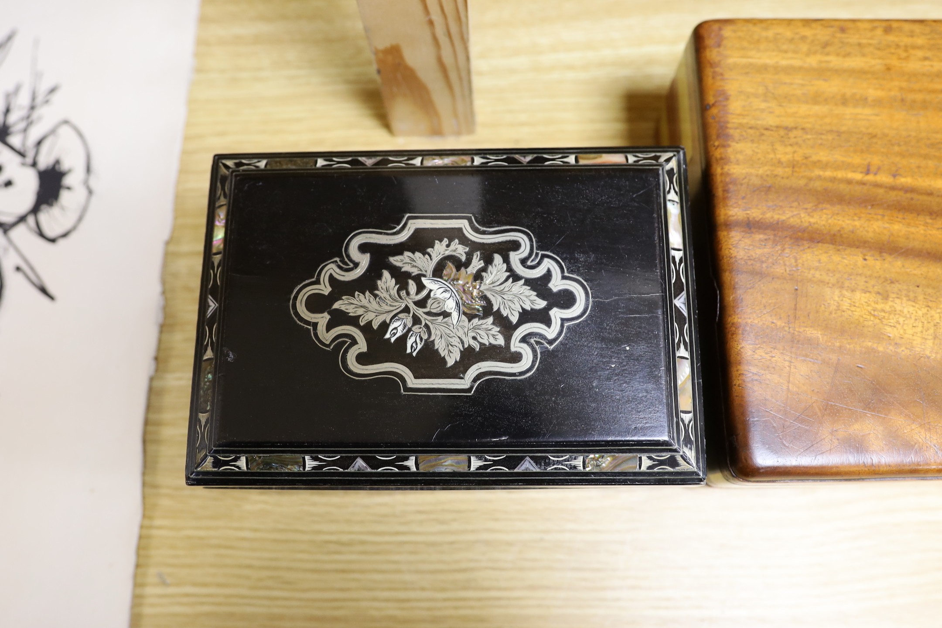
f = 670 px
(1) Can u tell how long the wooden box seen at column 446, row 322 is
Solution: around 27.4 centimeters
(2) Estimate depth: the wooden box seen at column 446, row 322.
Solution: 36.7 centimeters or so.
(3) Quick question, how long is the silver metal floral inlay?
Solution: Somewhere around 16.6 centimeters.
